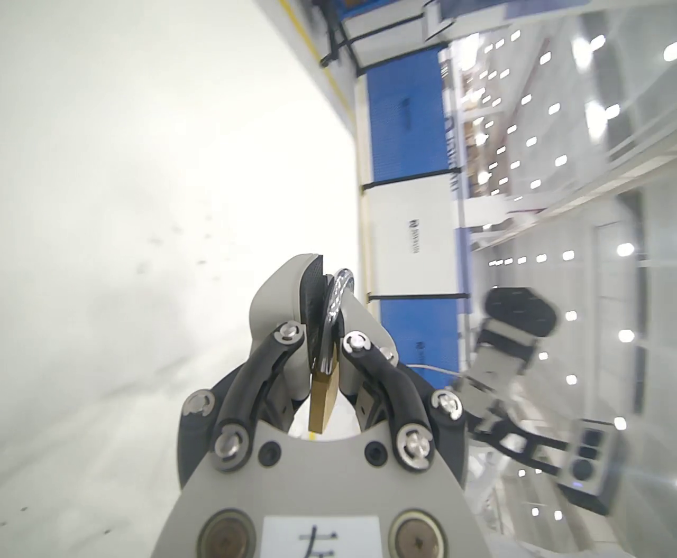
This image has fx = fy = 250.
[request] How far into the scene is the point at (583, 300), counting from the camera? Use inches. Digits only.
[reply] 186.7
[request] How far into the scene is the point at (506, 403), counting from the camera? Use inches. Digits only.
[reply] 8.9
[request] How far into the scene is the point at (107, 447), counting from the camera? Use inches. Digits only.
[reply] 6.2
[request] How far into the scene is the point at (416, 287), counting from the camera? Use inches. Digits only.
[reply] 119.9
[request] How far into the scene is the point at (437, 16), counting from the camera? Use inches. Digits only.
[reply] 79.6
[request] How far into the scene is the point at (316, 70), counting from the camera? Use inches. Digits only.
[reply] 81.7
